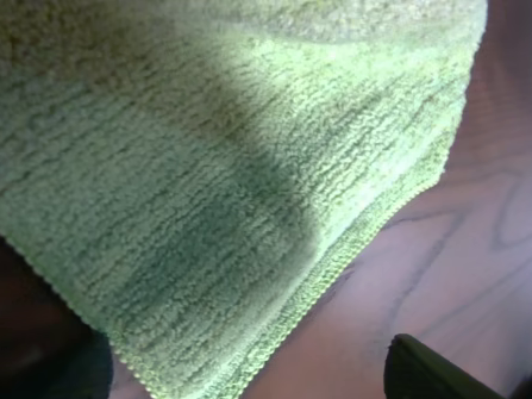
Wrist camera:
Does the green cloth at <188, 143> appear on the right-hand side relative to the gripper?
no
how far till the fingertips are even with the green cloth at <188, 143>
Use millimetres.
32
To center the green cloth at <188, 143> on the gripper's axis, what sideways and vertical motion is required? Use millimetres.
left 14; up 43
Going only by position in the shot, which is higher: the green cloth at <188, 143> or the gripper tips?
the green cloth at <188, 143>
